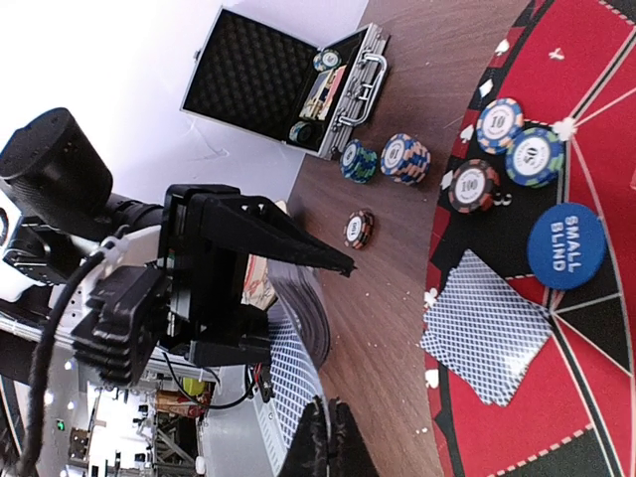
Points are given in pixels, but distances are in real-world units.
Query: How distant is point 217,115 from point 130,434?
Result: approximately 3.901m
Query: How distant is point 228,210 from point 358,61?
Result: approximately 0.341m
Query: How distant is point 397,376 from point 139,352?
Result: approximately 0.205m
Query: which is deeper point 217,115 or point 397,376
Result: point 217,115
